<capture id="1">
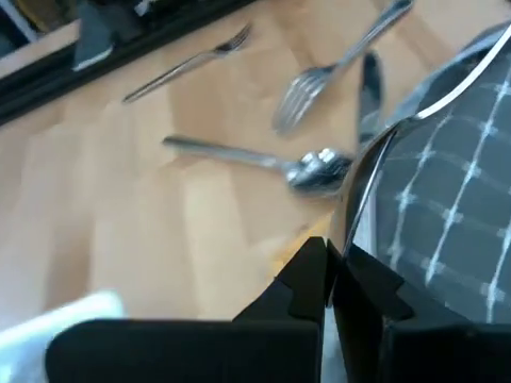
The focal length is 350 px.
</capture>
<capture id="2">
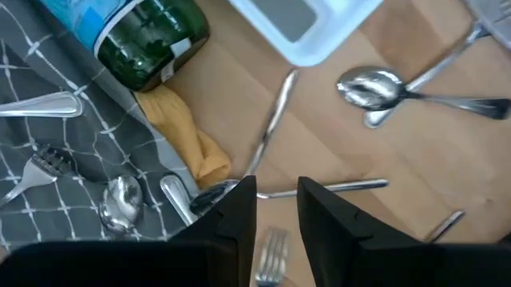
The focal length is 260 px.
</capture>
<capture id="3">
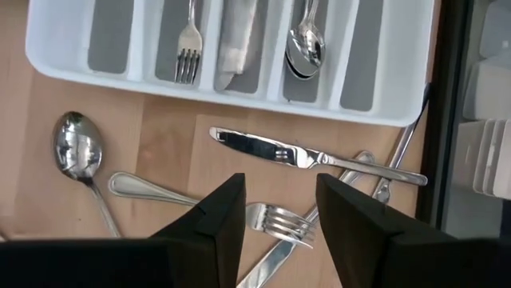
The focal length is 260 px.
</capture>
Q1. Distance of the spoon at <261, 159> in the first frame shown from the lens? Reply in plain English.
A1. 30.0 cm from the camera.

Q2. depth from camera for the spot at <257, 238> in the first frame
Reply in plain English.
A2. The camera is 26.2 cm from the spot at <257, 238> in the first frame.

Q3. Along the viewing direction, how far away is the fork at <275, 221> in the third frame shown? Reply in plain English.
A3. Its depth is about 25.7 cm.

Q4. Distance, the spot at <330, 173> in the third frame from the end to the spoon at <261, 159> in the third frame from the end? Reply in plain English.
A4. Approximately 6.8 cm.

